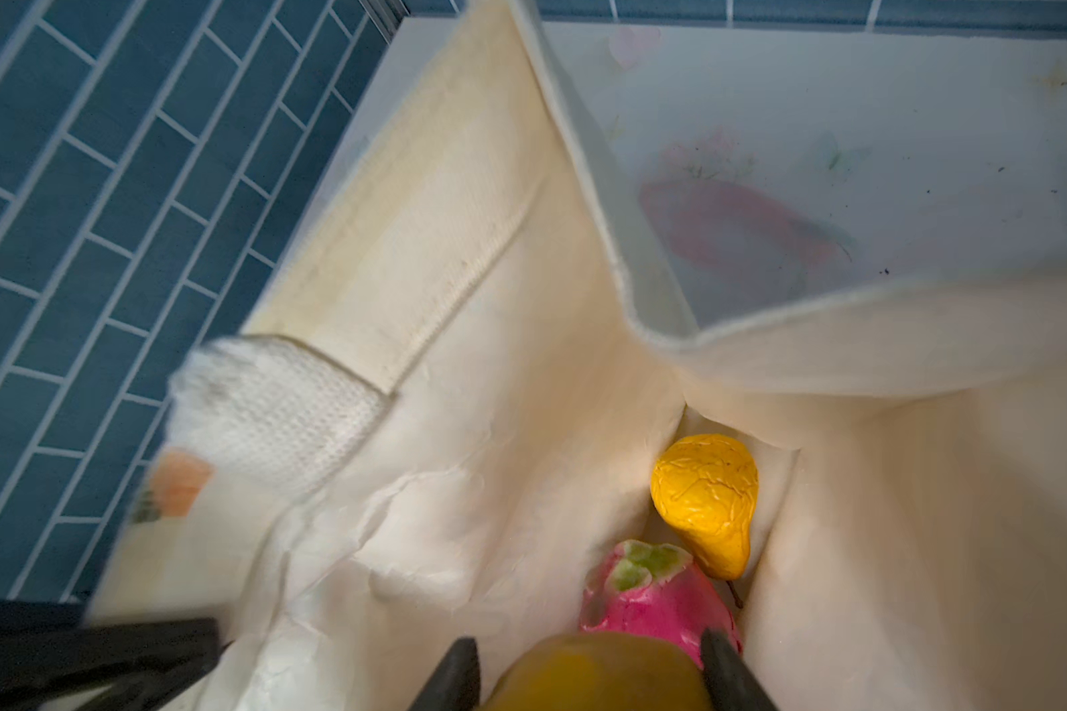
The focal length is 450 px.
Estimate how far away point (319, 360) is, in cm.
9.8
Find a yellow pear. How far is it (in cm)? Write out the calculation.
Position in the image: (705, 501)
Edge pixels: (651, 496), (755, 512)
Span in the image = √((755 - 651)² + (512 - 496)²) = 105 px
Actual span ≈ 5.9 cm
Distance from the camera = focal length × actual span / span in the image = 450 × 5.9 / 105 = 25.3 cm
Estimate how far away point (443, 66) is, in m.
0.075
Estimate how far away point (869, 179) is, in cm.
35.3
